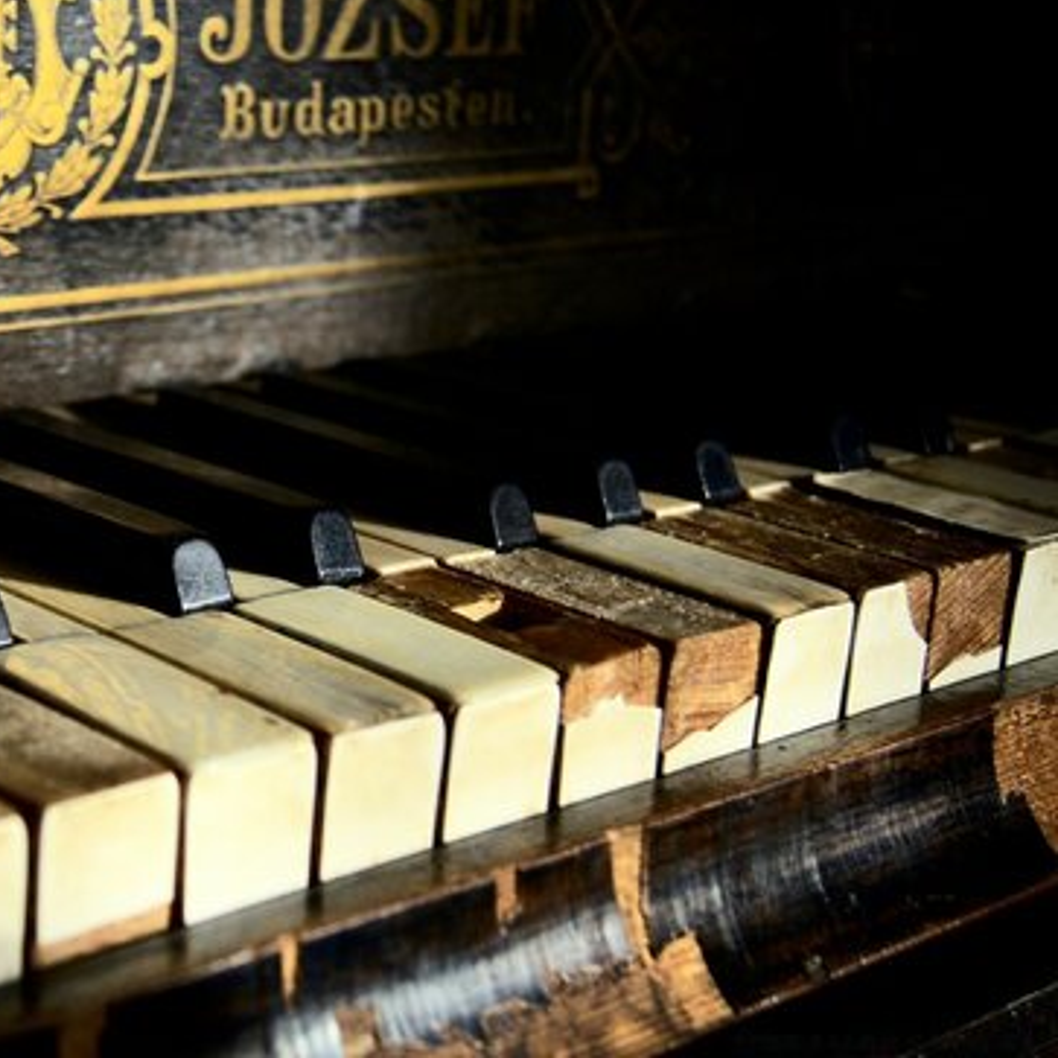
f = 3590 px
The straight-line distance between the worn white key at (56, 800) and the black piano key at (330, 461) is 5.6 inches.
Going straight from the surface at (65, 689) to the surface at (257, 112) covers 6.8 inches.
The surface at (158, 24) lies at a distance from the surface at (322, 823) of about 7.2 inches.
